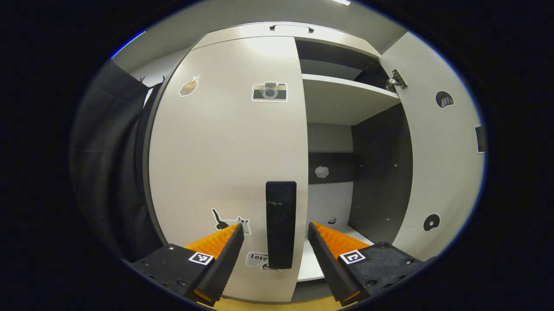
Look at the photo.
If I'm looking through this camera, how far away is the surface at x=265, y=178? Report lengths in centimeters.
15.3 centimeters.

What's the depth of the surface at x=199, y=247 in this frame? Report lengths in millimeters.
76 millimeters.

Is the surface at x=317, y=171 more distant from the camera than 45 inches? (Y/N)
N.

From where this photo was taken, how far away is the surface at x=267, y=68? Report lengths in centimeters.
16.6 centimeters.

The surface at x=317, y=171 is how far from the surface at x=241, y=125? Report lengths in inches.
14.6 inches.

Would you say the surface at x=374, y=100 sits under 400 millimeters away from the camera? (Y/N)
Y.

